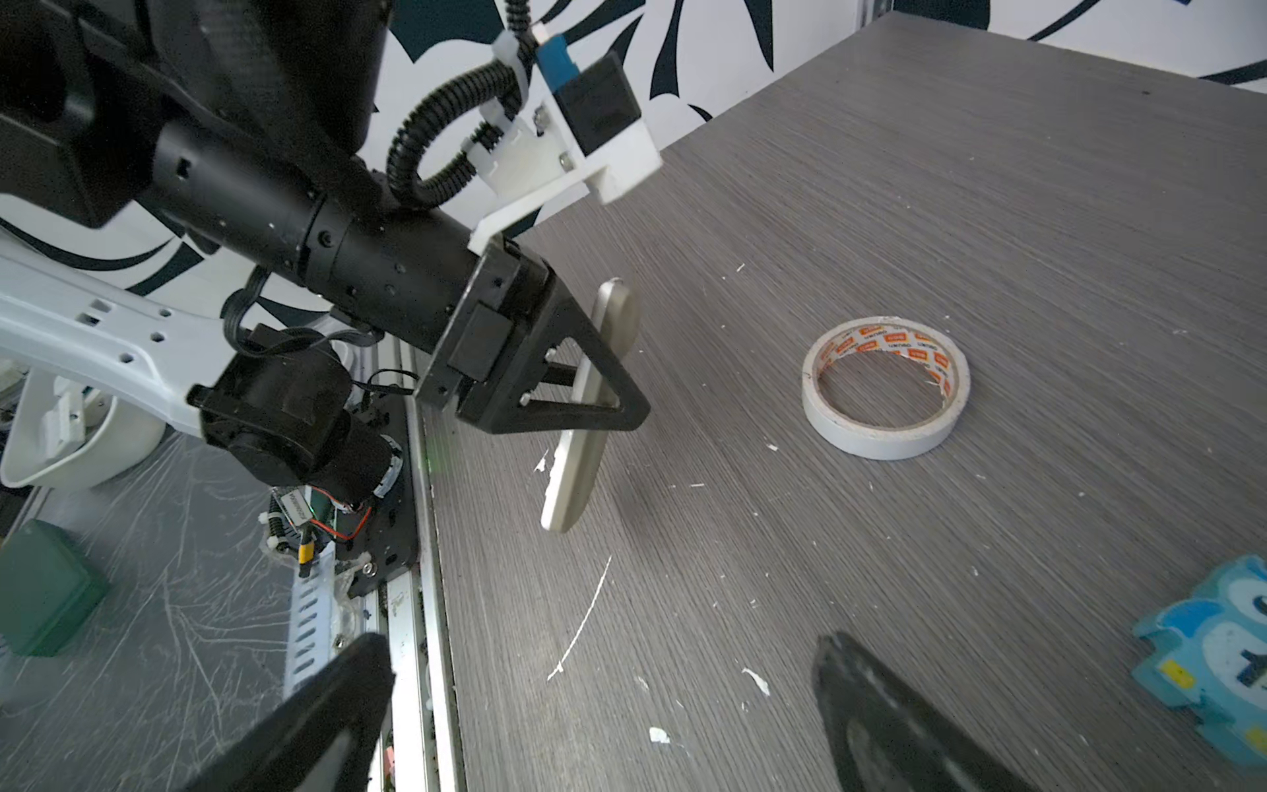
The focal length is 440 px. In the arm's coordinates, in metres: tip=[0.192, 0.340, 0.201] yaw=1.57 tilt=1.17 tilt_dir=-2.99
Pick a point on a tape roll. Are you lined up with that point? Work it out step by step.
Tape roll: pixel (877, 334)
Where the gripper would land if it went straight down: (717, 729)
Gap right in the picture ≈ 0.147 m
Gap up in the picture ≈ 0.206 m
Picture right, in the arm's axes = (cos(yaw), sin(yaw)) = (cos(1.57), sin(1.57)) = (0.001, 1.000)
Picture up, in the arm's axes = (-sin(yaw), cos(yaw)) = (-1.000, 0.001)
Move = gap right · picture right + gap up · picture up = 0.147 · (0.001, 1.000) + 0.206 · (-1.000, 0.001) = (-0.206, 0.147) m
Goal = tip + move = (0.192, 0.340) + (-0.206, 0.147) = (-0.014, 0.487) m
Distance to move = √((-0.206)² + 0.147²) = 0.253 m
Lined up (within 0.02 m)? 0.253 ≥ 0.02, so no
